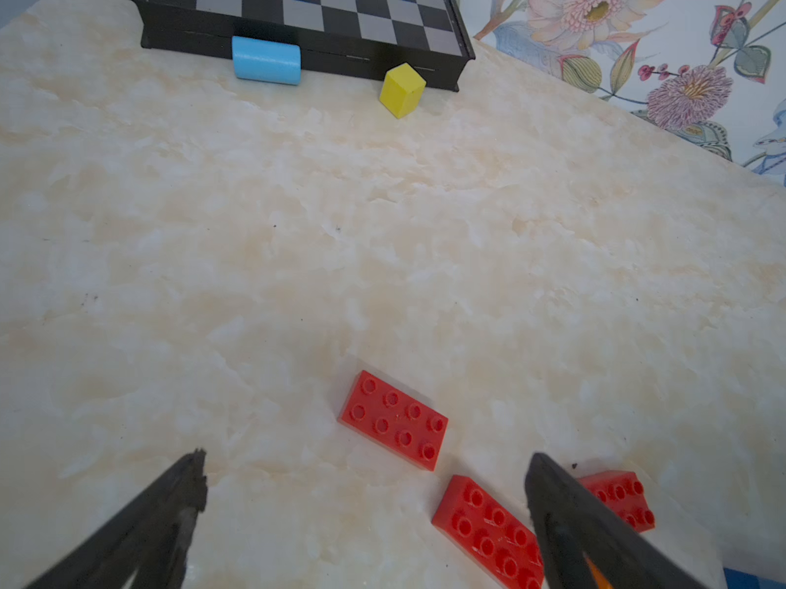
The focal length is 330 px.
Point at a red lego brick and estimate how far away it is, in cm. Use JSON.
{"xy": [496, 541], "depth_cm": 19.2}
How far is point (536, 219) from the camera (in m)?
0.328
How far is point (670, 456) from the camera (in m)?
0.262
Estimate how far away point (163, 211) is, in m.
0.239
